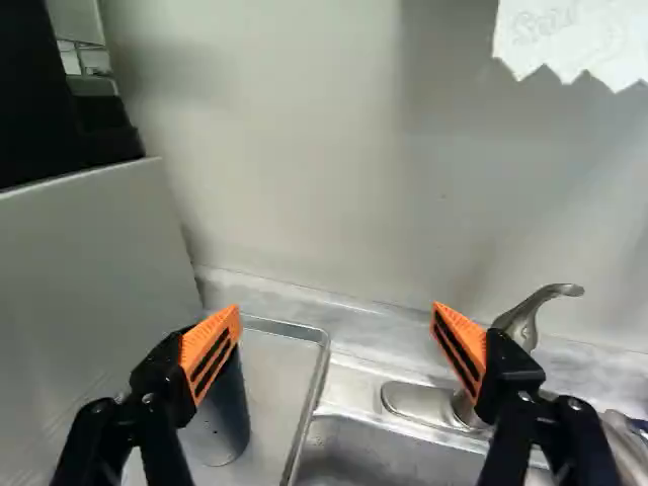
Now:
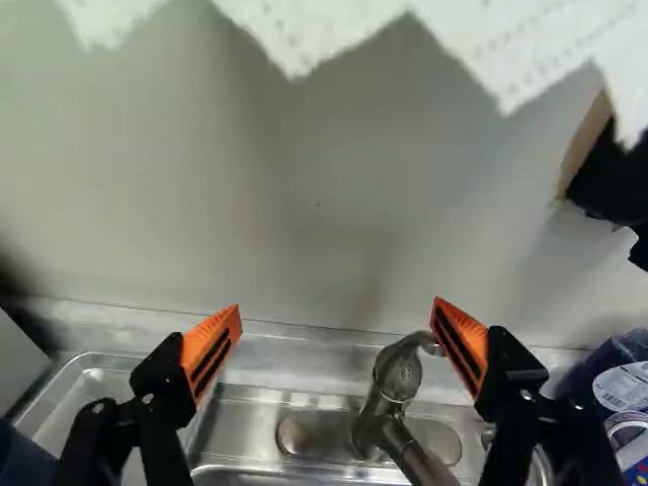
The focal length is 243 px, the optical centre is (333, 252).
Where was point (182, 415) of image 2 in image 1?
on the gripper
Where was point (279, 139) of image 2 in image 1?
[423, 148]
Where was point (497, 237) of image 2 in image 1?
[596, 232]
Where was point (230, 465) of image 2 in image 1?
[344, 413]
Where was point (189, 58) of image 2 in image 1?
[374, 95]
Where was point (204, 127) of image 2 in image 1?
[370, 140]
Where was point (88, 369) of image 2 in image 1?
hidden
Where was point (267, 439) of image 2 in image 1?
[374, 397]
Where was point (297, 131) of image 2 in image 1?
[438, 143]
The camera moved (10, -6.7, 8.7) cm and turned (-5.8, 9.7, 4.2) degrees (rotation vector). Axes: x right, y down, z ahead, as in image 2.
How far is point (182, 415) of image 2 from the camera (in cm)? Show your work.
In image 1: it moves with the camera, so can't triangulate
Depth ~ 11.6 cm
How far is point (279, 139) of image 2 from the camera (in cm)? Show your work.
In image 1: (423, 148)
Lens distortion: small
Corrected for the turn = (423, 148) rotated by (5.8, -9.7, -4.2) degrees = (373, 118)
Shift in x = 373 - 279 = 94 px
Pixels from centre = 373 - 333 = 40 px
Depth = (focal length * move right - pixels from centre * move ahead) / shift = (243 * 10 - 40 * 8.7) / 94 = (2430 - 348) / 94 = 2082 / 94 = 22.1 cm
